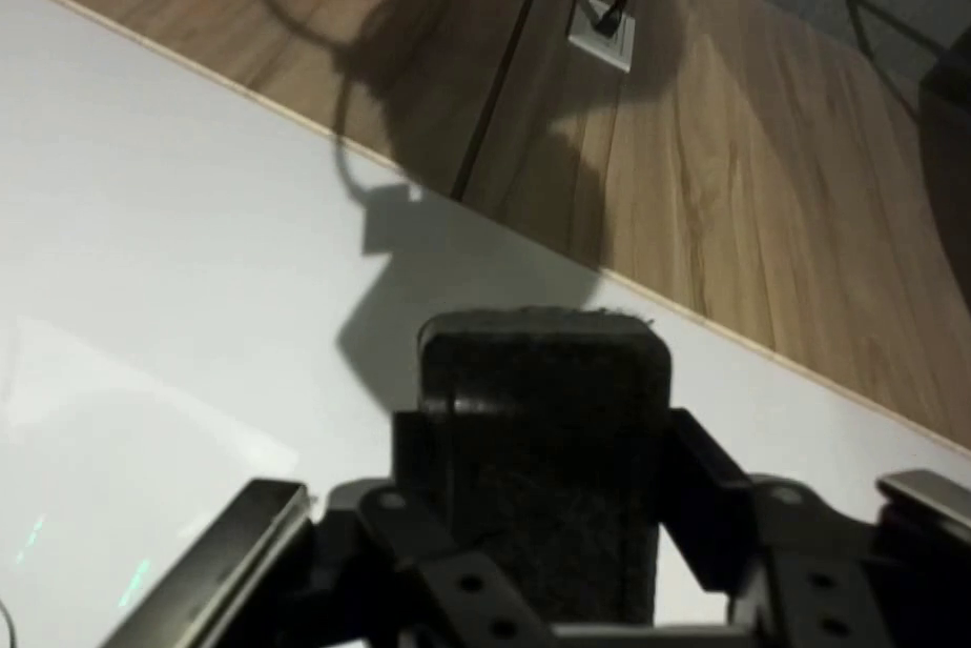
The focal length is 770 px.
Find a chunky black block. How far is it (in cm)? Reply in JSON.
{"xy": [553, 462], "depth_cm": 15.6}
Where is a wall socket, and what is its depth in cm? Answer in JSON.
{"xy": [613, 55], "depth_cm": 90.2}
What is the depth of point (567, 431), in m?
0.156
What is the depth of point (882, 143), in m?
1.066
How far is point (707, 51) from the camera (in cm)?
102.3
